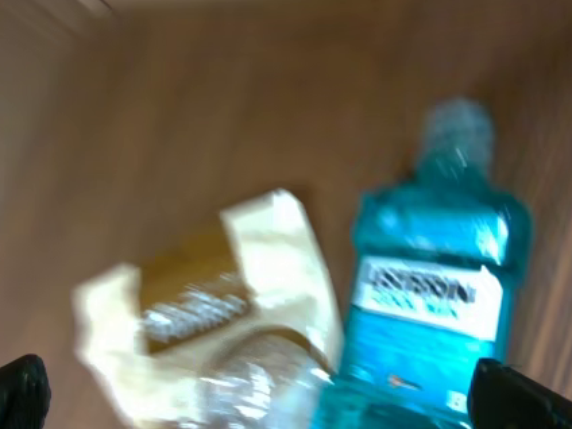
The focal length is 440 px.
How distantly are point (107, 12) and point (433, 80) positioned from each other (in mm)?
397

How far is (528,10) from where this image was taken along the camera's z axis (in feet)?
0.806

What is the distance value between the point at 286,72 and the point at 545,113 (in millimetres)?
169

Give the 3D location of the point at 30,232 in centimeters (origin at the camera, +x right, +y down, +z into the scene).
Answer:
(-26.3, 1.9, 43.2)

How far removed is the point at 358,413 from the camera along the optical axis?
0.658ft

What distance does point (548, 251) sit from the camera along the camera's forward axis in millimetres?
207

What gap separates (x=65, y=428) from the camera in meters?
0.323

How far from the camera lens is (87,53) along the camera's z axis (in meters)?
0.485

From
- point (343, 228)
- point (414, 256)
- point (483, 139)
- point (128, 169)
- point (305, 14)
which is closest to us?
point (414, 256)

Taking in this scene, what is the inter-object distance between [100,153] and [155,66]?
98 mm

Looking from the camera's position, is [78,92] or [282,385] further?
[78,92]

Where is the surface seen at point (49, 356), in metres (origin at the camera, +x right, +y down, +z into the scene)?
(-0.202, 0.121, 0.358)

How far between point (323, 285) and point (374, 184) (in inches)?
2.61

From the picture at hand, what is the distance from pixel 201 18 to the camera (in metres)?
0.392

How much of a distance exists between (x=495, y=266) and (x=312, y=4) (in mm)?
236

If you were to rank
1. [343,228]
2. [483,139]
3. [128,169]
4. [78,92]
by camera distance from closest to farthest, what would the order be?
[483,139] → [343,228] → [128,169] → [78,92]

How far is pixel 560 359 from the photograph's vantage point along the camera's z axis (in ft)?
0.632

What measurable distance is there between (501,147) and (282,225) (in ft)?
0.409

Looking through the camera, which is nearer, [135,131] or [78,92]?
[135,131]

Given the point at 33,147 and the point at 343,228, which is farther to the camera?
the point at 33,147

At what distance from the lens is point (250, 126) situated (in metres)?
0.322

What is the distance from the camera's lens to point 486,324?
18.4cm

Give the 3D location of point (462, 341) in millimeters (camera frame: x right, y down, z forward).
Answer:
(73, 53, 186)
